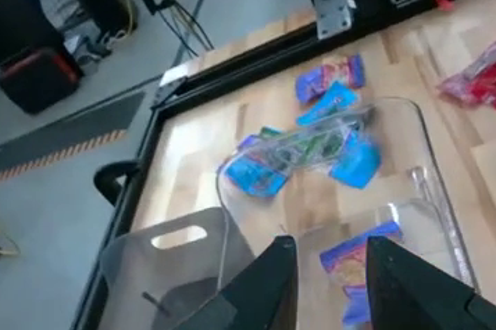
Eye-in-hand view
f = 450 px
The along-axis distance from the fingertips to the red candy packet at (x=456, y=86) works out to 38.3 centimetres.
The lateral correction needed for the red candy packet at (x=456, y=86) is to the right.
